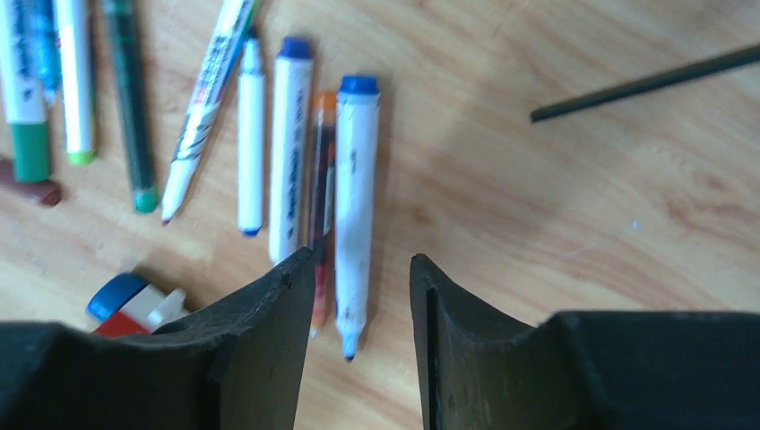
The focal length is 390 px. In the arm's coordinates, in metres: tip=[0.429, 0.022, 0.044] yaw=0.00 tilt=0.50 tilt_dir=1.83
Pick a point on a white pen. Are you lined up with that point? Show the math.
White pen: at (252, 82)
Going straight down, the gripper lands at: (367, 242)
Gap right in the picture ≈ -0.044 m
Gap up in the picture ≈ 0.065 m
Picture right, in the arm's axes = (cos(yaw), sin(yaw)) = (cos(0.00), sin(0.00)) = (1.000, 0.000)
Picture up, in the arm's axes = (-sin(yaw), cos(yaw)) = (0.000, 1.000)
Move = gap right × picture right + gap up × picture up = -0.044 × (1.000, 0.000) + 0.065 × (0.000, 1.000) = (-0.044, 0.065) m
Target = tip + move = (0.429, 0.022) + (-0.044, 0.065) = (0.385, 0.087) m
Length of the move = √((-0.044)² + 0.065²) = 0.078 m
Lined up (within 0.02 m)? 0.078 ≥ 0.02, so no
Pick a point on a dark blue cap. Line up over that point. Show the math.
Dark blue cap: at (297, 49)
Going straight down, the gripper lands at: (367, 242)
Gap right in the picture ≈ -0.024 m
Gap up in the picture ≈ 0.076 m
Picture right, in the arm's axes = (cos(yaw), sin(yaw)) = (cos(0.00), sin(0.00)) = (1.000, 0.000)
Picture up, in the arm's axes = (-sin(yaw), cos(yaw)) = (0.000, 1.000)
Move = gap right × picture right + gap up × picture up = -0.024 × (1.000, 0.000) + 0.076 × (0.000, 1.000) = (-0.024, 0.076) m
Target = tip + move = (0.429, 0.022) + (-0.024, 0.076) = (0.405, 0.098) m
Length of the move = √((-0.024)² + 0.076²) = 0.080 m
Lined up already (within 0.02 m)? 0.080 ≥ 0.02, so no
